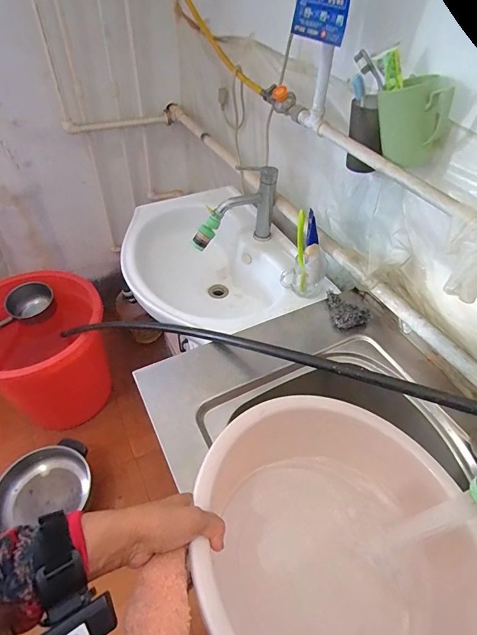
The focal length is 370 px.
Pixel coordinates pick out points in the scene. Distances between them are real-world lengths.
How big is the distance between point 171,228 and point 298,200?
39.7 centimetres

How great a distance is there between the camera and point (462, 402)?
483 millimetres

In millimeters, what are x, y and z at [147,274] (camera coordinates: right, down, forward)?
(-275, -130, 1109)

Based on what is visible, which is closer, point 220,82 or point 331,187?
point 331,187

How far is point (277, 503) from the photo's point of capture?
0.549 m

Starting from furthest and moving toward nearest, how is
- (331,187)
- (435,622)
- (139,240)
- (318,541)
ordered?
(139,240) > (331,187) > (318,541) > (435,622)

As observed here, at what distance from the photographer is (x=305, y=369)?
0.731 meters

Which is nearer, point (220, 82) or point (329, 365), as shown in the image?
point (329, 365)

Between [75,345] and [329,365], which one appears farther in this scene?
[75,345]

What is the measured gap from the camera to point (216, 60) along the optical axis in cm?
109.2

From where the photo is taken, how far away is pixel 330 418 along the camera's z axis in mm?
565

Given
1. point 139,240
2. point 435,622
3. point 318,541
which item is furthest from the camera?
point 139,240

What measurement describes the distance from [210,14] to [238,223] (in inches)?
24.05

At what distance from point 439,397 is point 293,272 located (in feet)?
1.459

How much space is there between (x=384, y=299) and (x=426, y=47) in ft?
1.375

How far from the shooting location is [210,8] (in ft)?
3.487

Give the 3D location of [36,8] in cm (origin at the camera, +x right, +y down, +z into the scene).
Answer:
(-58.4, -89.4, 106.3)

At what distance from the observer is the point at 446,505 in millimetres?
448

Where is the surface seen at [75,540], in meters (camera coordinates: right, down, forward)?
(-0.143, 0.196, 0.324)

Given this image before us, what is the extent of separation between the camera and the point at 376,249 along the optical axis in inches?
27.93

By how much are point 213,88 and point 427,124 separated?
919 mm

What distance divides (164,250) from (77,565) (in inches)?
36.17

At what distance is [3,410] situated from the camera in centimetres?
157.6
